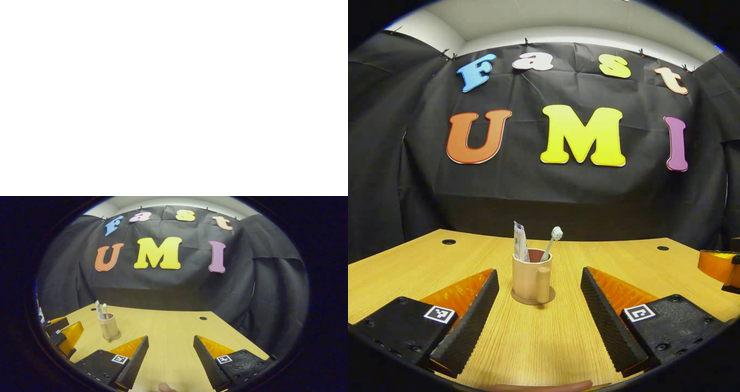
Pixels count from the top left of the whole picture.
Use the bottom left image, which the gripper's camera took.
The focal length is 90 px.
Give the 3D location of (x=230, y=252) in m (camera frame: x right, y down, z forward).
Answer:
(0.441, -0.373, 0.549)

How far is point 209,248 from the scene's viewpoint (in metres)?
0.552

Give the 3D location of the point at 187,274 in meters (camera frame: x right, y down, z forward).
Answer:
(0.091, -0.146, 0.594)

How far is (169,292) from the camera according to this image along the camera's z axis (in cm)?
61.8

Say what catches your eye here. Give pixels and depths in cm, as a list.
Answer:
- cup [108,328]: 24.5 cm
- toothpaste tube [98,306]: 23.4 cm

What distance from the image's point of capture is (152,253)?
1.865ft

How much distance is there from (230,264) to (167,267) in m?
0.478

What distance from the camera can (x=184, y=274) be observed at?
59.5 centimetres

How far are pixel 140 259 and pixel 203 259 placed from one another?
0.439 m

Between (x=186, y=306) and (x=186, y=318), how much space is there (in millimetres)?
130

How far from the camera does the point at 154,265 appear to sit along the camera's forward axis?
0.583 metres

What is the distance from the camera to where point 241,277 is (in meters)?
0.593

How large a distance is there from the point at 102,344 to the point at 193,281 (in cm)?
63.5

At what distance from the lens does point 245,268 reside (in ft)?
1.874

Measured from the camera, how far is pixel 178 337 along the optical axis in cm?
32.8

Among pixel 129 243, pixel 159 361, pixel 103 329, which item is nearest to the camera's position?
pixel 159 361

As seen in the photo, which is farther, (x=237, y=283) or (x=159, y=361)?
(x=237, y=283)
